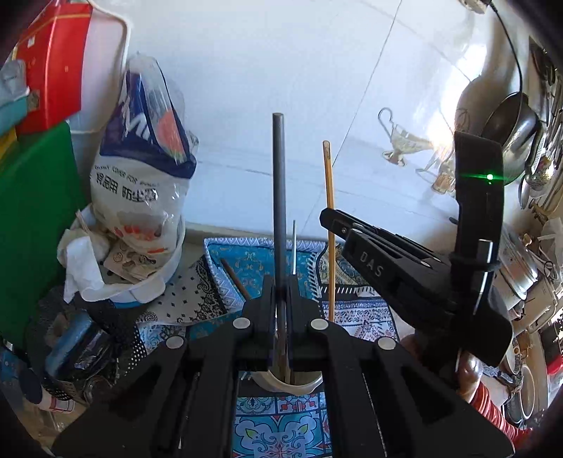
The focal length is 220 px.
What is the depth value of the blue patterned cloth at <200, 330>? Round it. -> 29 cm.
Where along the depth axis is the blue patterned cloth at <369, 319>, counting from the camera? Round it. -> Maybe 38 cm.
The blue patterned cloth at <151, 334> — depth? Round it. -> 25 cm from the camera.
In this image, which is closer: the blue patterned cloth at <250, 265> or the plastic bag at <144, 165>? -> The plastic bag is nearer.
